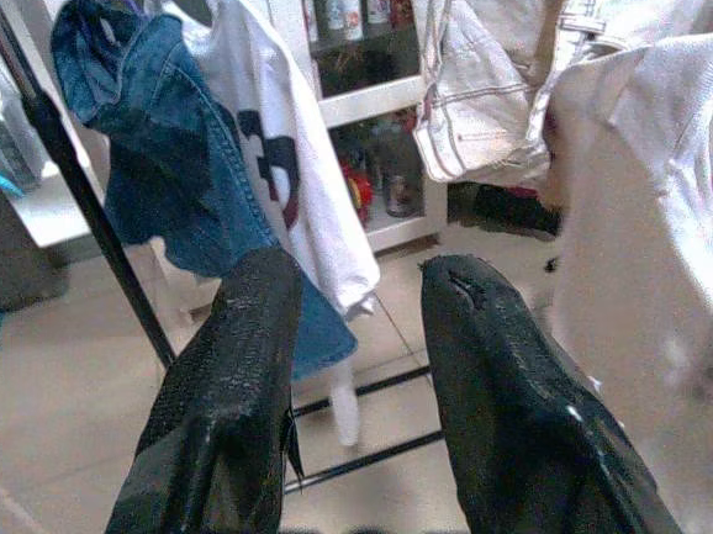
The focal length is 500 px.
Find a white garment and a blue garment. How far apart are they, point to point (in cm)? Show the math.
White garment: pixel (253, 78), depth ≈ 44.8 cm
Blue garment: pixel (133, 86), depth ≈ 40.6 cm
Difference across the image ≈ 9.5 cm
Depth difference = 44.8 - 40.6 = 4.2 cm
Straight-line distance = √(difference across the image² + depth difference²) = √(9.5² + 4.2²) = 10.4 cm
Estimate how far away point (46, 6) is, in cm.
80.2
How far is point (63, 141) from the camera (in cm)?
51.7
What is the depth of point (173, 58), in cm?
40.7
